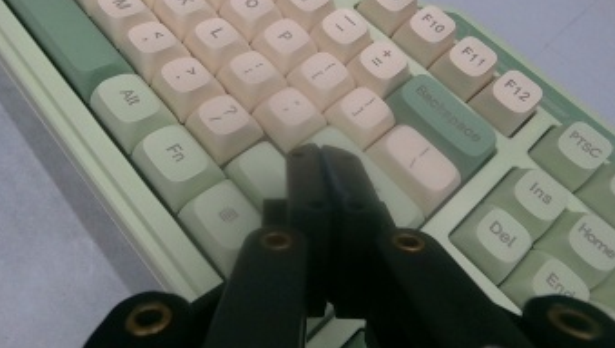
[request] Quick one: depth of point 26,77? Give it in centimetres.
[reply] 11.9 centimetres.
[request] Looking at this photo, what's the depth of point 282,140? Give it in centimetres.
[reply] 11.9 centimetres.
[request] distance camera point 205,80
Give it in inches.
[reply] 4.7 inches.
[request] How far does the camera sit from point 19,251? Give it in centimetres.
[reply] 11.2 centimetres.
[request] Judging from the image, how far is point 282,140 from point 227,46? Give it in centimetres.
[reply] 3.9 centimetres.
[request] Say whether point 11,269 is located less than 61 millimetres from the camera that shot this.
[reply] No.
